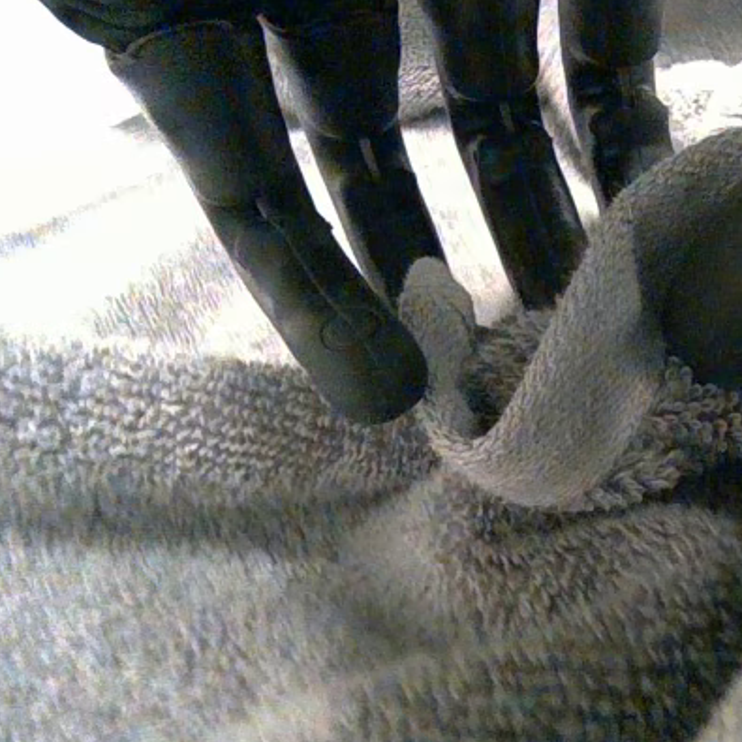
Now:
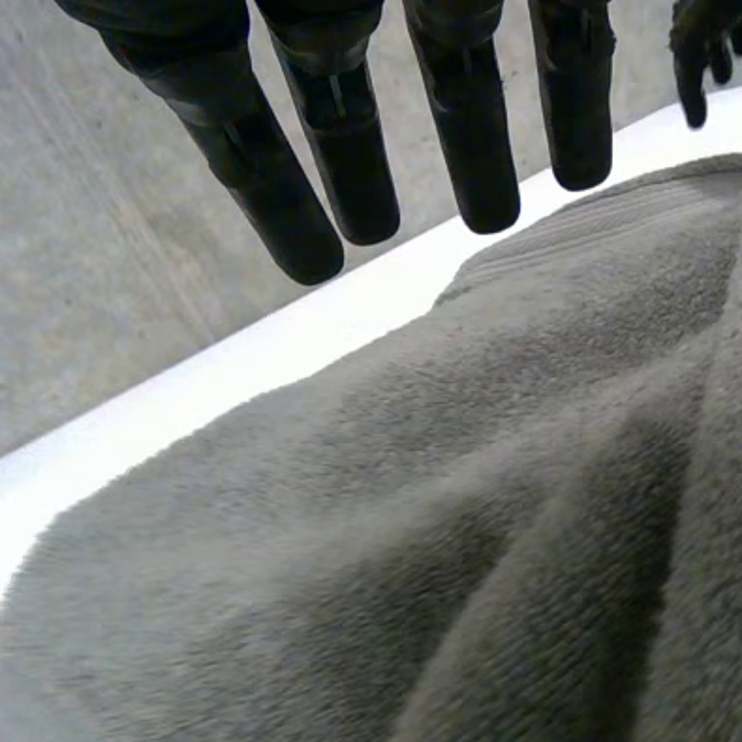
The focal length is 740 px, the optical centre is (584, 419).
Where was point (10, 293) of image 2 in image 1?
out of view
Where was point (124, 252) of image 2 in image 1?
out of view
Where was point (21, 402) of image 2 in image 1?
out of view
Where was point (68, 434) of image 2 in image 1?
out of view
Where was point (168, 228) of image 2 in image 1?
out of view
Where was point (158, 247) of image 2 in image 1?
out of view
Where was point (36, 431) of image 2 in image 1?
out of view
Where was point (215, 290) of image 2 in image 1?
out of view
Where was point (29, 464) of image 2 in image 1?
out of view
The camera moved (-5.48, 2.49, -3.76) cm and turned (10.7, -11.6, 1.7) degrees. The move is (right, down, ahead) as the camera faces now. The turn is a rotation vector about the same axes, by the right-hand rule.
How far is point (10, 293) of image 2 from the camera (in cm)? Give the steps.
Same point in image 1: out of view, so can't triangulate
Estimated depth ≈ 60.0 cm
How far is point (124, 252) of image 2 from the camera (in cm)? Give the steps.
Same point in image 1: out of view, so can't triangulate
Estimated depth ≈ 64.2 cm
